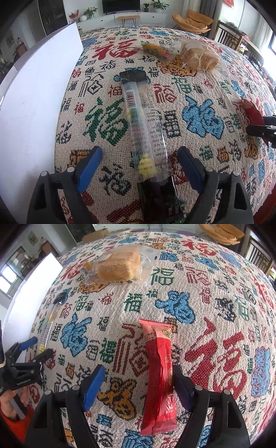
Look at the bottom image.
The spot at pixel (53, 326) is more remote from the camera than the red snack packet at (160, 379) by 0.092 meters.
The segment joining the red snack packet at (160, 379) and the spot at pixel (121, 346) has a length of 0.070 meters.
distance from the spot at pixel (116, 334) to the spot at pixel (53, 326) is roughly 0.162 meters
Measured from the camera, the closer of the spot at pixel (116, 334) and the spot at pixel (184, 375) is the spot at pixel (184, 375).
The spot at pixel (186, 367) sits 0.117 meters from the camera.
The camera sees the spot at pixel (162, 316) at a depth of 0.141 meters.
